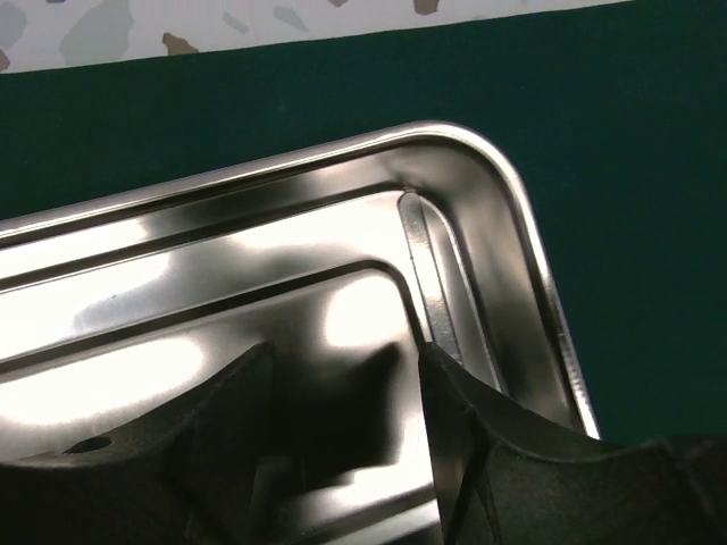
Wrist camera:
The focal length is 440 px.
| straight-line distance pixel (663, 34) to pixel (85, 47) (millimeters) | 245 |
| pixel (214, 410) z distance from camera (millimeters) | 92 |
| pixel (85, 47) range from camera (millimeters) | 161 |
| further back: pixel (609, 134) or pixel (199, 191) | pixel (609, 134) |
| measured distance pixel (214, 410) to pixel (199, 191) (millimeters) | 67 |
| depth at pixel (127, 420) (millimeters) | 151 |
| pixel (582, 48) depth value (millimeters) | 194 |
